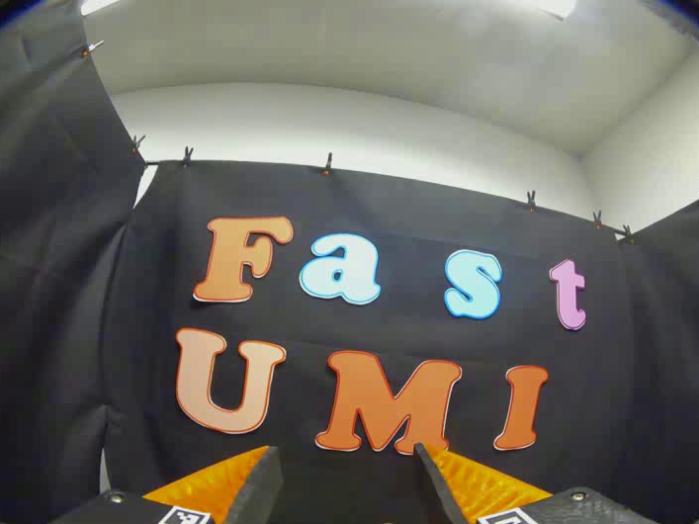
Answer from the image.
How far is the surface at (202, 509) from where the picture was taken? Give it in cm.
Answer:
About 6.8 cm from the camera.
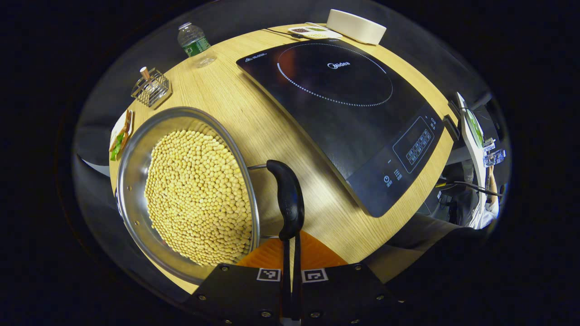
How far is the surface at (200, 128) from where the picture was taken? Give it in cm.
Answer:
About 17.5 cm from the camera.
